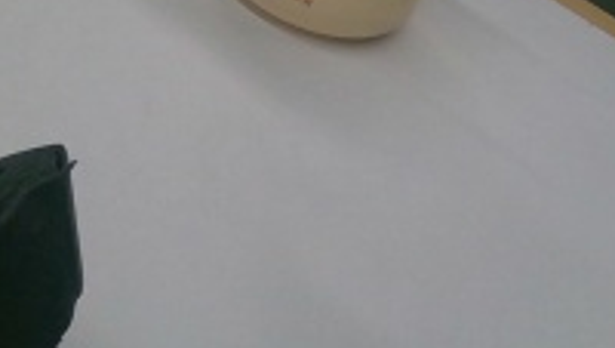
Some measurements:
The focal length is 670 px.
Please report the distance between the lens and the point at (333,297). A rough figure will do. 0.20 meters
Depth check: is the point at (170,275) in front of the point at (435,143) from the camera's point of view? yes
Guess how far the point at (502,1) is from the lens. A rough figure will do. 0.41 meters
